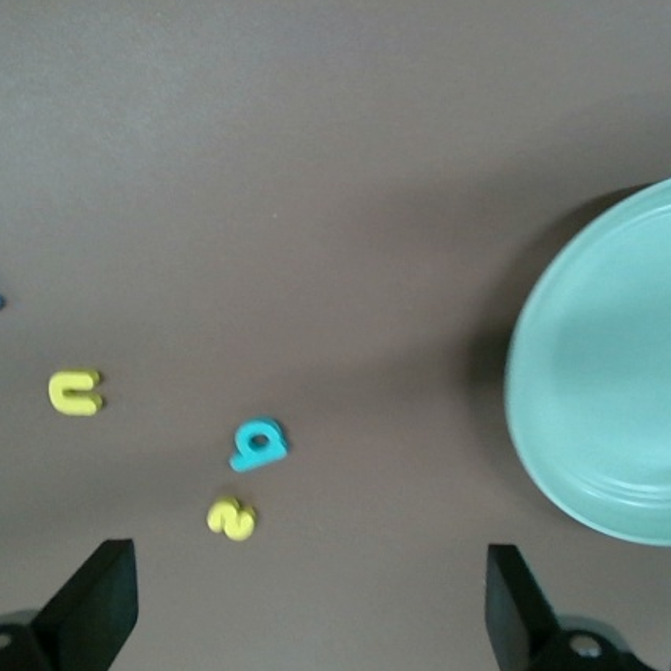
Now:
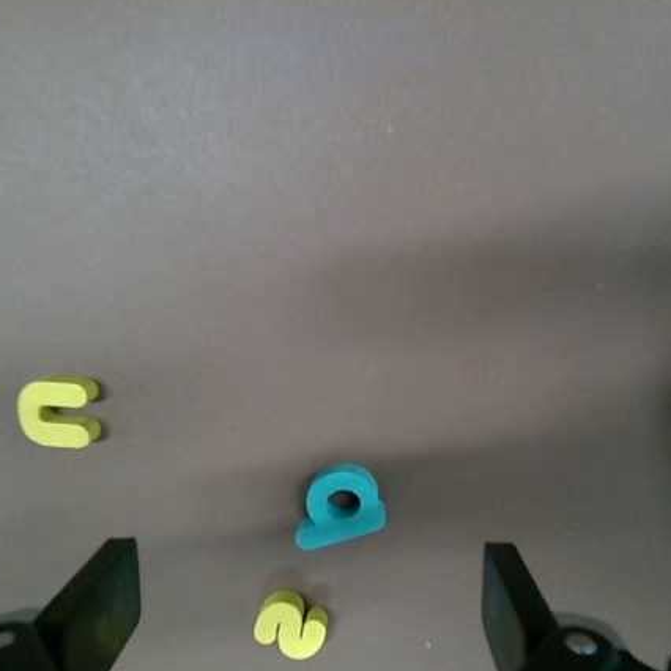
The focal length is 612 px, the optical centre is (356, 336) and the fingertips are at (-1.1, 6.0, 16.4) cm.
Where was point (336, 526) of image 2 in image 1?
[256, 456]
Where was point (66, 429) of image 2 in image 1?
[81, 403]
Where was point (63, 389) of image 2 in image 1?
[78, 378]
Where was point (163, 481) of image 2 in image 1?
[144, 432]
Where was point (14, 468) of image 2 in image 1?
[47, 430]
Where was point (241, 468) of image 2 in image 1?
[194, 421]
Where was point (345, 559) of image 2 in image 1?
[264, 476]
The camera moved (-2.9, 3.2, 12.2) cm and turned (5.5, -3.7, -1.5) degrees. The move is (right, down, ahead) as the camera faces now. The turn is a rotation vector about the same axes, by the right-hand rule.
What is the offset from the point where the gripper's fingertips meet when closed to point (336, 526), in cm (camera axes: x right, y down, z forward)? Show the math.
Match in image 1: (256, 456)
Lens distortion: small
With the camera's turn undone = (256, 456) rotated by (-5.5, 3.7, 1.5) degrees = (290, 515)
Parallax in x = 290 - 336 = -46 px
Pixels from centre = 290 - 356 = -66 px
Depth = (focal length * move right - pixels from centre * move ahead) / parallax = (612 * (-2.9) - (-66) * 12.2) / (-46) = (-1774.8 - (-805.2)) / (-46) = -969.6 / (-46) = 21.1 cm
Right of the camera = (x - centre x) * depth / focal length = (336 - 356) * 21.1 / 612 = -0.7 cm
Down from the camera = (y - centre y) * depth / focal length = (526 - 336) * 21.1 / 612 = 6.6 cm
From the fingertips = (right, down, depth) - fingertips = (-0.7, 6.6, 21.1) - (-1.1, 6.0, 16.4) = (0.4, 0.6, 4.7) cm
Between the fingers? no
